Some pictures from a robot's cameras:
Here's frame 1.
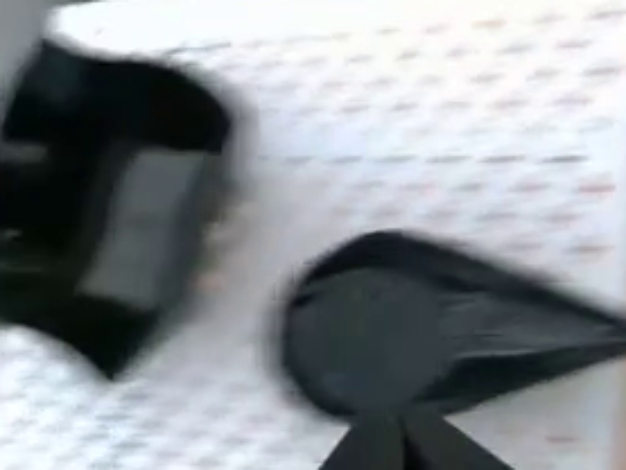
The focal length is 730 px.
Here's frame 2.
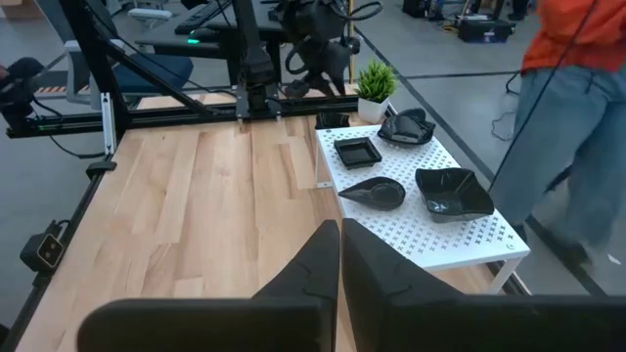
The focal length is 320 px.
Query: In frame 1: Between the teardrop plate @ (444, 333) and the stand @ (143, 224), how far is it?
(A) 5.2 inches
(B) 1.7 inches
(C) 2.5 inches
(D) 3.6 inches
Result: D
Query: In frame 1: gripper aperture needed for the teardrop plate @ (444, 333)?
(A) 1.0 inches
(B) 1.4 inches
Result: B
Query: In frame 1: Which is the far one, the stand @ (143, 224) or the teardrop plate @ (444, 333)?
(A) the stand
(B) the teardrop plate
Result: A
